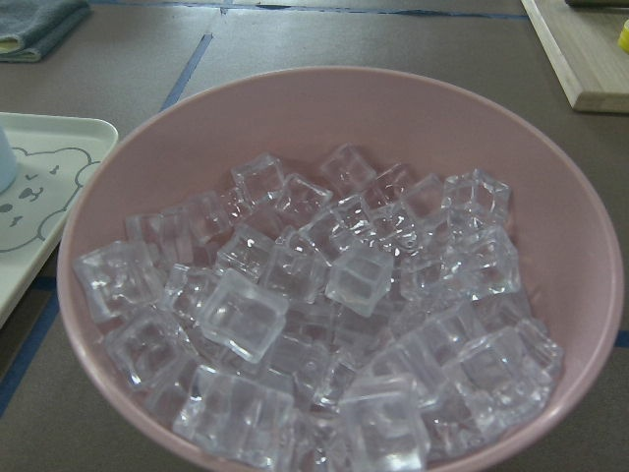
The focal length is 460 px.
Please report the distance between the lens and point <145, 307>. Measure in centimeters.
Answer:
16.4 centimeters
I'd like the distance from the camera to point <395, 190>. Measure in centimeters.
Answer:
24.8 centimeters
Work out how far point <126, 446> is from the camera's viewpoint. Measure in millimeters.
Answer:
210 millimeters
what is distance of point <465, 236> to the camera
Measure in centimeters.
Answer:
21.0 centimeters
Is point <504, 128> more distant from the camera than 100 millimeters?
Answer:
Yes
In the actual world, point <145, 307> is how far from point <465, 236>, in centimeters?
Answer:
14.0 centimeters
